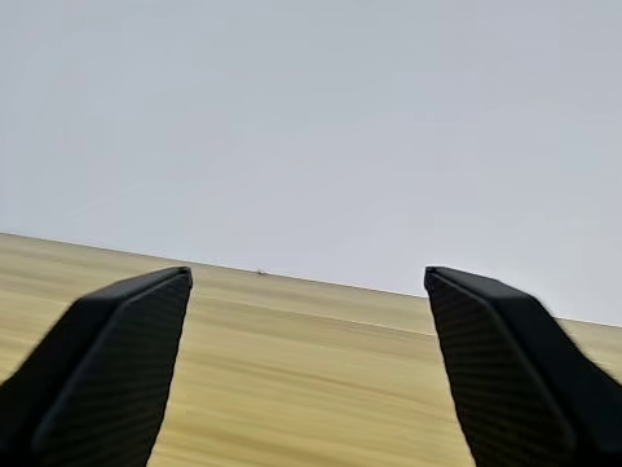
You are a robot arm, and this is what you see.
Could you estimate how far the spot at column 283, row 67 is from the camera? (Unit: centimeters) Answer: 72
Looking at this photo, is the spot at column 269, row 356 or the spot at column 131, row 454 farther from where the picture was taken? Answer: spot at column 269, row 356
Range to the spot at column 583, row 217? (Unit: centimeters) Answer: 67
